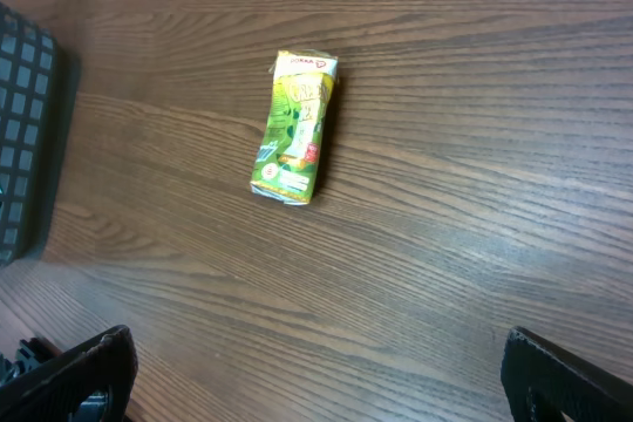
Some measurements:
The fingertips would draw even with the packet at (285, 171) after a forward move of 24 cm.
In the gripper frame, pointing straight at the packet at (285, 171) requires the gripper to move down.
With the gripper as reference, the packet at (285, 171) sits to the left.
